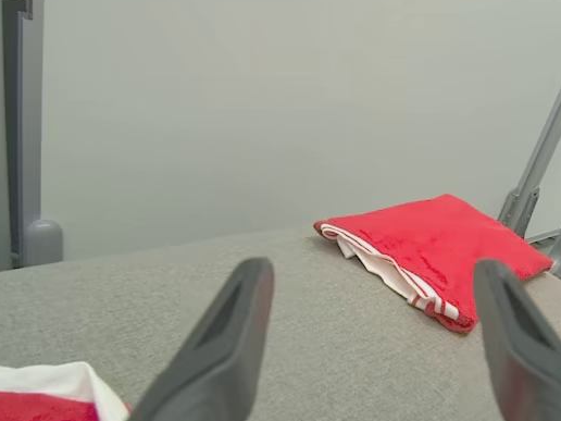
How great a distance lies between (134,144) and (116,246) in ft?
0.46

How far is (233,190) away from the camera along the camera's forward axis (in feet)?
2.60

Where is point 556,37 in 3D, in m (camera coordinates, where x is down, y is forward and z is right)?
(-0.354, 1.010, 0.553)

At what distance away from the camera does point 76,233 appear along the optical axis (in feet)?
2.32

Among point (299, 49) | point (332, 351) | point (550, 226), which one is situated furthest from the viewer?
point (550, 226)

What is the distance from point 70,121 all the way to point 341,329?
41.9cm

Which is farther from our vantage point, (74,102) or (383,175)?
(383,175)

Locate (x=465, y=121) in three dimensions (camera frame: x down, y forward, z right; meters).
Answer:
(-0.174, 0.990, 0.354)

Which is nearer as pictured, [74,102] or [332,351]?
[332,351]

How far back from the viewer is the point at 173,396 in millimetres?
75

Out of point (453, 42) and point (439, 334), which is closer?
point (439, 334)

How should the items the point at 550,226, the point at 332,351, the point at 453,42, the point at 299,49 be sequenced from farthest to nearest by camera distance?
1. the point at 550,226
2. the point at 453,42
3. the point at 299,49
4. the point at 332,351

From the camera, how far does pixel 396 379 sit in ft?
1.09

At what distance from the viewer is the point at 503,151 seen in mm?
1106

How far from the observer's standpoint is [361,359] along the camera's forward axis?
1.128 ft

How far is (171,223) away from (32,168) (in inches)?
7.27

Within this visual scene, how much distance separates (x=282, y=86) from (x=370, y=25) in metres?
0.16

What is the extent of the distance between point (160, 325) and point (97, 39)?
380mm

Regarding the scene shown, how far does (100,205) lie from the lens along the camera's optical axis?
27.71 inches

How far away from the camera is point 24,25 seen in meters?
0.58

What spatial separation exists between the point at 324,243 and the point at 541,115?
0.86 metres

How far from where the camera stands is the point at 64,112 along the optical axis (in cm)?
63.2

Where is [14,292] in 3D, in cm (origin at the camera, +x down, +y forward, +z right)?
(5.4, 37.9, -16.9)
